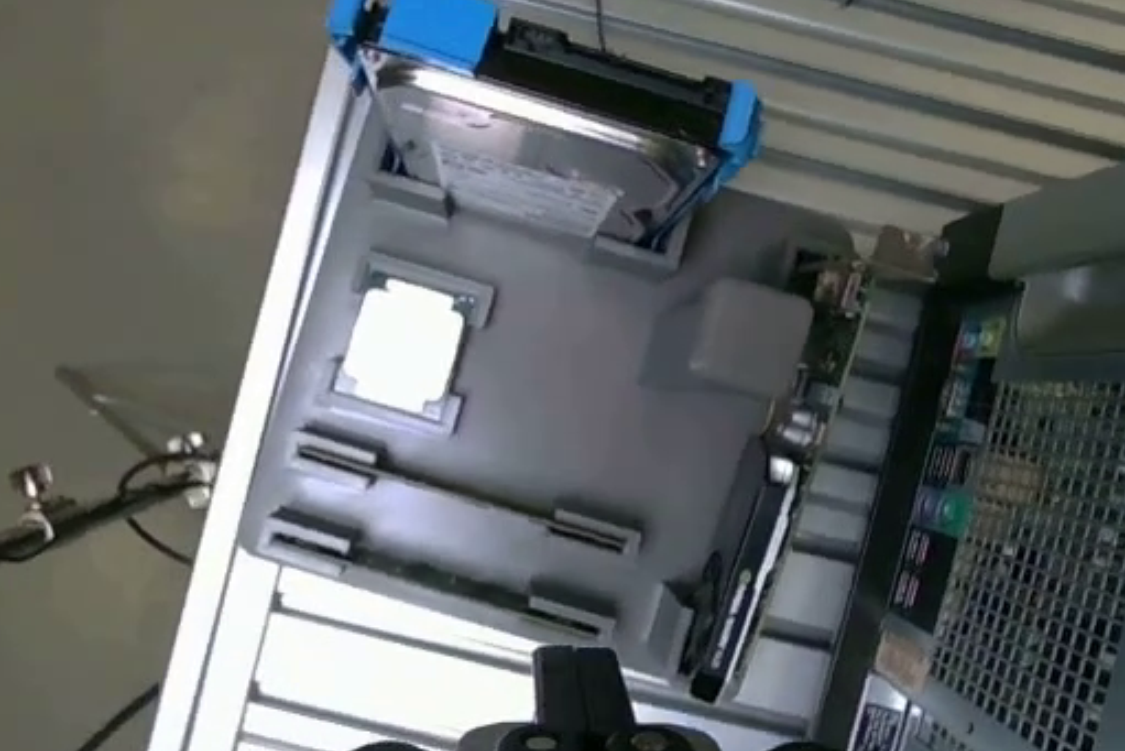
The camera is 15 inches above the table.
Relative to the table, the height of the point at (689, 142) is 6 inches.
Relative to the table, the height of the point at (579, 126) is 6 inches.
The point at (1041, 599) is 4 inches above the table.
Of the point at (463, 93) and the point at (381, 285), the point at (381, 285) is lower.
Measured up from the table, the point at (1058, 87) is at 0 inches.
